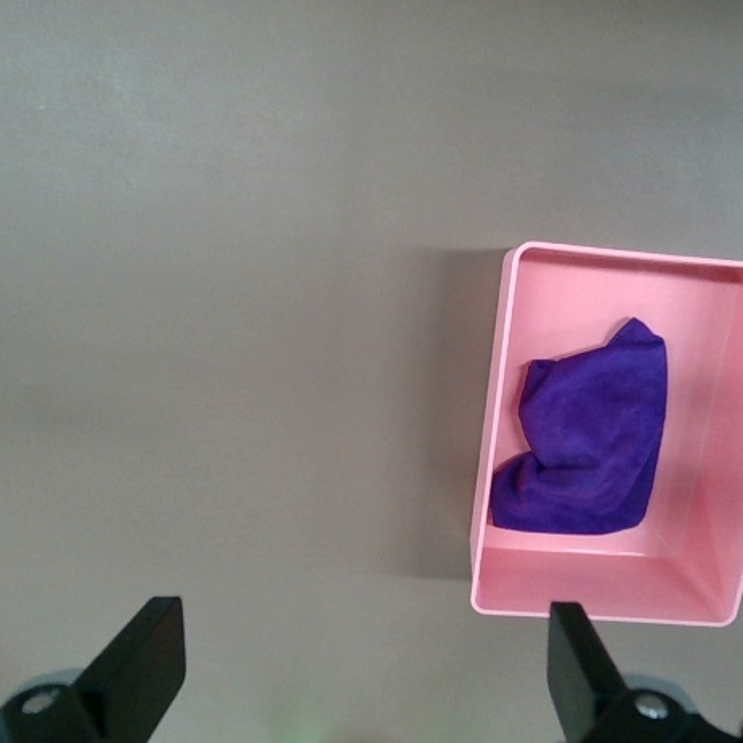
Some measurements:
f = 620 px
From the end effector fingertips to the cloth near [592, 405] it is 44.7 centimetres.
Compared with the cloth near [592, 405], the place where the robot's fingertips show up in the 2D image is lower.
